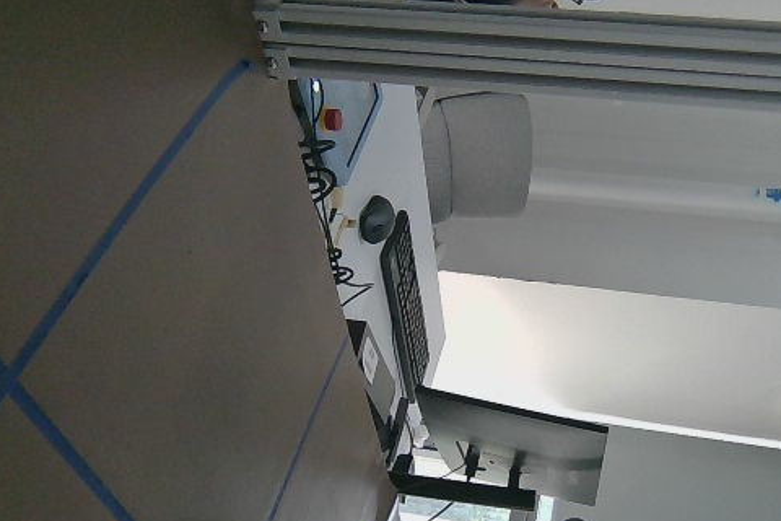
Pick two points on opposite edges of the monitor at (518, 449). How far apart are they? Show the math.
Physical size ~ 31.3 cm
Edge pixels: (428, 430), (601, 467)
Size in the image = sqrt((601 - 428)**2 + (467 - 430)**2) = 177 px
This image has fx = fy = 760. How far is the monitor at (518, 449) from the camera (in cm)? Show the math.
Depth = focal length * physical size / size in the image = 760 * 31.3 / 177 = 134.4 cm
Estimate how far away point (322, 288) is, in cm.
87.3
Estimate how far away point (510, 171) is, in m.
2.311
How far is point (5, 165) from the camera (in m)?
0.409
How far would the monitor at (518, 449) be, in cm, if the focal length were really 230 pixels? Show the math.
Depth = focal length * physical size / size in the image = 230 * 31.3 / 177 = 40.7 cm
